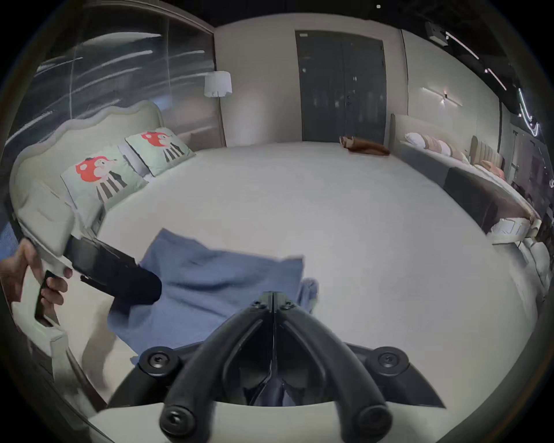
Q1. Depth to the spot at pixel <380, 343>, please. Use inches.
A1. 5.0 in

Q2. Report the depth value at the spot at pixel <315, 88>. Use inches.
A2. 76.7 in

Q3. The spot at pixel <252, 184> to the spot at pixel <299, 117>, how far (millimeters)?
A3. 2405 mm

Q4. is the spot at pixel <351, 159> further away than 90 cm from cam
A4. no

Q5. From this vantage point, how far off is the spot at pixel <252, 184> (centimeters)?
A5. 49.7 cm

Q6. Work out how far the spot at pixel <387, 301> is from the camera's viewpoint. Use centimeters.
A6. 16.8 cm

